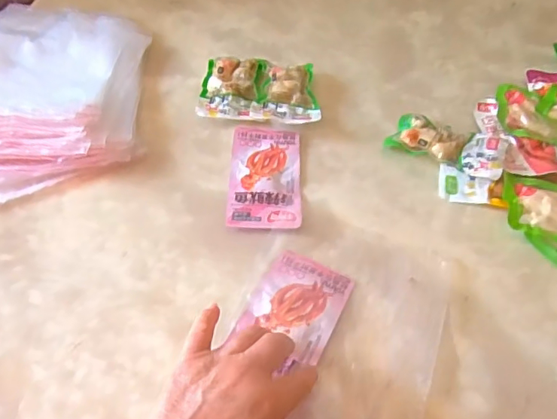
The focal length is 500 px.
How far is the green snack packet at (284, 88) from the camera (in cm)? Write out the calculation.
Edges: (255, 103), (318, 103)
Real size ≈ 7.6 cm
Apparent size = 318 - 255 = 63 px
Distance from the camera = focal length × real size / apparent size = 500 × 7.6 / 63 = 60.3 cm
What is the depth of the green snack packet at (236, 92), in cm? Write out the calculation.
Edges: (198, 115), (267, 115)
Real size ≈ 8.4 cm
Apparent size = 267 - 198 = 69 px
Distance from the camera = focal length × real size / apparent size = 500 × 8.4 / 69 = 60.9 cm
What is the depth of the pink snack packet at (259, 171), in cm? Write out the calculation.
Edges: (262, 127), (262, 229)
Real size ≈ 10.7 cm
Apparent size = 229 - 127 = 102 px
Distance from the camera = focal length × real size / apparent size = 500 × 10.7 / 102 = 52.5 cm
